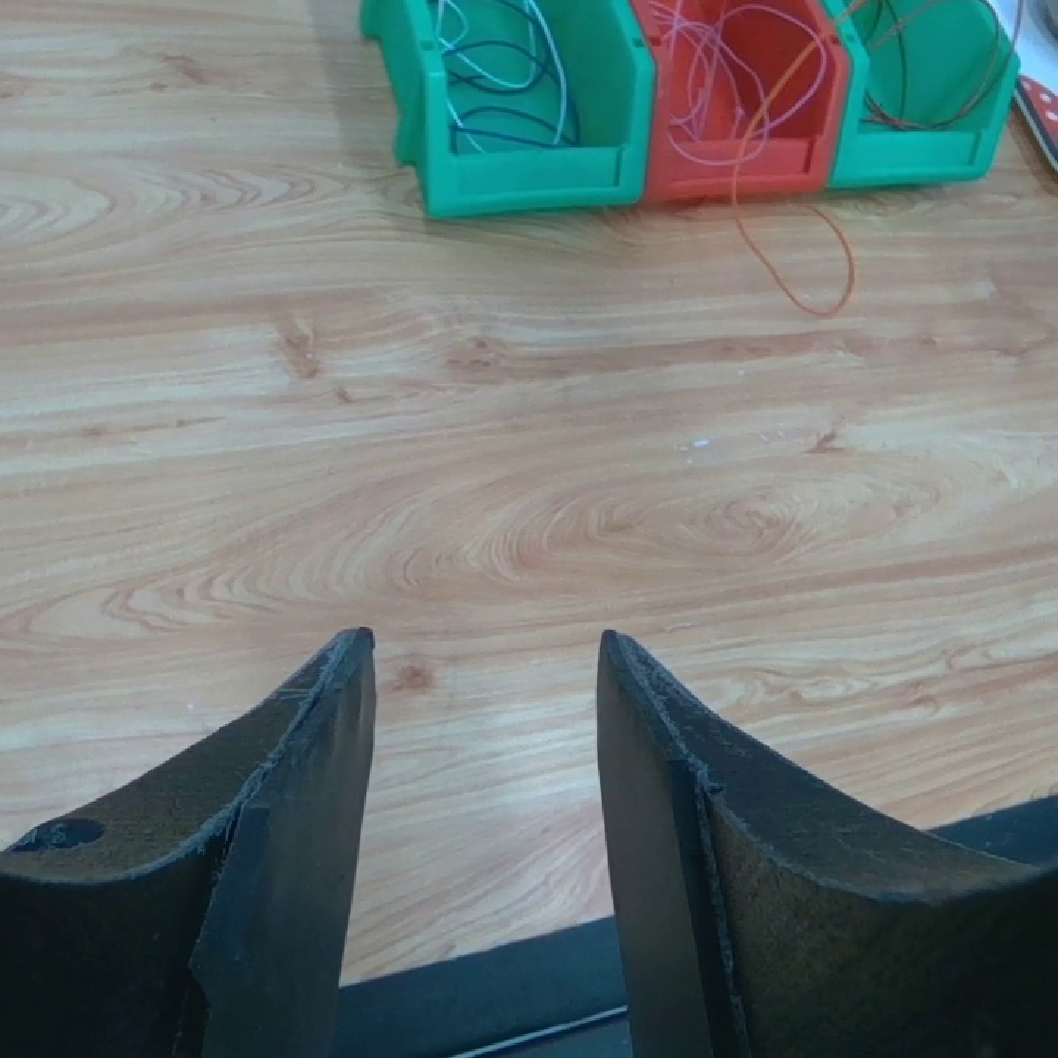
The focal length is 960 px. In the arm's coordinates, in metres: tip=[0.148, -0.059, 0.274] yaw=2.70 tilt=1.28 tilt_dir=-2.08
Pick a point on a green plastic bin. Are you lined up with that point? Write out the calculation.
Green plastic bin: at (513, 178)
Where the gripper would land, going straight down: (344, 829)
Error right in the picture ≈ 0.061 m
Error up in the picture ≈ 0.316 m
Picture right, in the arm's axes = (cos(yaw), sin(yaw)) = (cos(2.70), sin(2.70)) = (-0.904, 0.427)
Picture up, in the arm's axes = (-sin(yaw), cos(yaw)) = (-0.427, -0.904)
Move = error right × picture right + error up × picture up = 0.061 × (-0.904, 0.427) + 0.316 × (-0.427, -0.904) = (-0.190, -0.260) m
Target = tip + move = (0.148, -0.059) + (-0.190, -0.260) = (-0.042, -0.319) m
Length of the move = √((-0.190)² + (-0.260)²) = 0.322 m
Lined up (within 0.02 m)? 0.322 ≥ 0.02, so no
